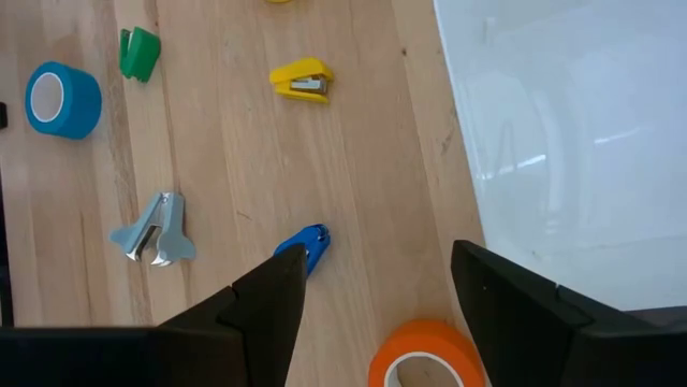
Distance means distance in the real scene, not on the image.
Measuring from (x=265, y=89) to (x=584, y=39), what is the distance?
0.19m

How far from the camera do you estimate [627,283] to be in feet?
0.55

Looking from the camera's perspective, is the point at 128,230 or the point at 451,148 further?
the point at 128,230

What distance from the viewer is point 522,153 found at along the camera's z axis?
0.613 ft

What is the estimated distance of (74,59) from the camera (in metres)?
0.32

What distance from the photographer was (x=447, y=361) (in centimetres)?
17.6

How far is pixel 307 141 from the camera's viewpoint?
23.4cm

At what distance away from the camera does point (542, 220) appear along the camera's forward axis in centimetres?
18.2

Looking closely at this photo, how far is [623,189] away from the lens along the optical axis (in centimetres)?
17.0

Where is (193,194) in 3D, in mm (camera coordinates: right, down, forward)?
(-117, -1, 268)

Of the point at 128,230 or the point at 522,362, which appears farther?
the point at 128,230

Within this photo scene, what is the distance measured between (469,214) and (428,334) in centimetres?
7.0

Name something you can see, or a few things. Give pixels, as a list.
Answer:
- orange tape (428,360)

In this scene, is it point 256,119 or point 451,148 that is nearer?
point 451,148

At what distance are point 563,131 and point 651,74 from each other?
45 millimetres

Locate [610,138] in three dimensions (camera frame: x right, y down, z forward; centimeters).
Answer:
(13.3, -2.9, 17.2)

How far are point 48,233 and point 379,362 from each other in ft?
1.11

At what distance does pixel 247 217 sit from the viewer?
25.0 centimetres
